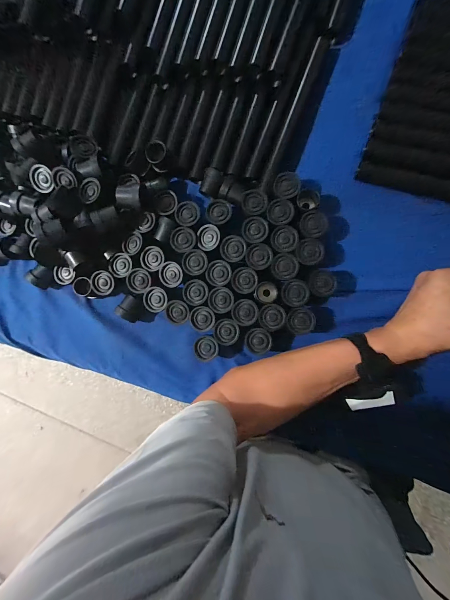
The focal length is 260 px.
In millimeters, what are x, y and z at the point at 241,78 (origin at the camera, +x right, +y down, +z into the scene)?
(23, -306, 345)

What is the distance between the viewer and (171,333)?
38.9 cm

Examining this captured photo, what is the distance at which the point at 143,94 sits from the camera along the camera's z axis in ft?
1.21

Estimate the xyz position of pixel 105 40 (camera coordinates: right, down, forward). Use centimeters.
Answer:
(-16.7, -36.3, 34.7)

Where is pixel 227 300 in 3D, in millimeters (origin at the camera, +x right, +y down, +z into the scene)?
(3, 0, 346)

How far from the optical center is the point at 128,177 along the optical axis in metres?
0.36

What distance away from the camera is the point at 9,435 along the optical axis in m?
1.32

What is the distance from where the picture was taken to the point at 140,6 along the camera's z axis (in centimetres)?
34.3

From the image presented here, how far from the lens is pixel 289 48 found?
0.33 m

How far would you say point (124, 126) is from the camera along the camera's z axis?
1.223 ft

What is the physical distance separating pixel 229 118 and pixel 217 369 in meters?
0.36

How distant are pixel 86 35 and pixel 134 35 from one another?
2.50 inches

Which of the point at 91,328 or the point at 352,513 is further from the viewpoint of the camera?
the point at 91,328

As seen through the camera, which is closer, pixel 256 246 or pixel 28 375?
pixel 256 246

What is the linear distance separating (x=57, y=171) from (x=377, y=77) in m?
0.45

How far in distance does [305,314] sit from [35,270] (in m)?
0.41

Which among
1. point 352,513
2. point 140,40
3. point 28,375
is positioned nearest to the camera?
point 352,513

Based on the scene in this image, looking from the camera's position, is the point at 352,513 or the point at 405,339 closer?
the point at 405,339

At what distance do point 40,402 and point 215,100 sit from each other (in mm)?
1489

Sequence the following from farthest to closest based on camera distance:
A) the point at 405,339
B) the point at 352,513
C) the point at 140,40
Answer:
the point at 140,40 > the point at 352,513 > the point at 405,339

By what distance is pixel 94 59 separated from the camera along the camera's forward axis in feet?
1.17

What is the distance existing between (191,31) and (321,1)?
0.583 feet

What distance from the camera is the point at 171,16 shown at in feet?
1.14
